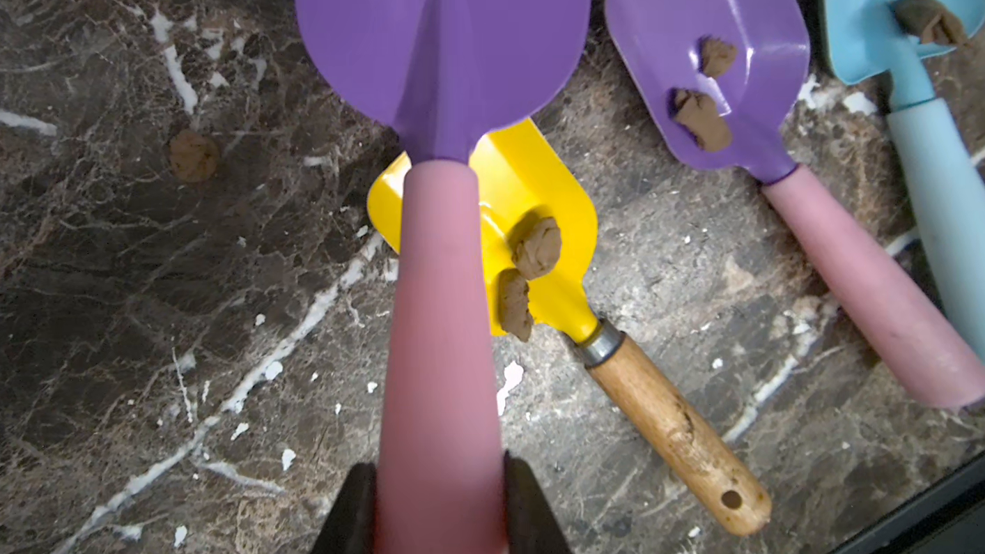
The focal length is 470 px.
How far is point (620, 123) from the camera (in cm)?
19.7
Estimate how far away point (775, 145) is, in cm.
19.0
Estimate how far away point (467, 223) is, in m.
0.099
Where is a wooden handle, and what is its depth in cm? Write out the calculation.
Pixel: (629, 377)
Endpoints: (663, 457), (705, 421)
Apparent size = √((705 - 663)² + (457 - 421)²) = 55 px
Physical size ≈ 2.1 cm
Depth = focal length · physical size / apparent size = 470 · 2.1 / 55 = 17.9 cm
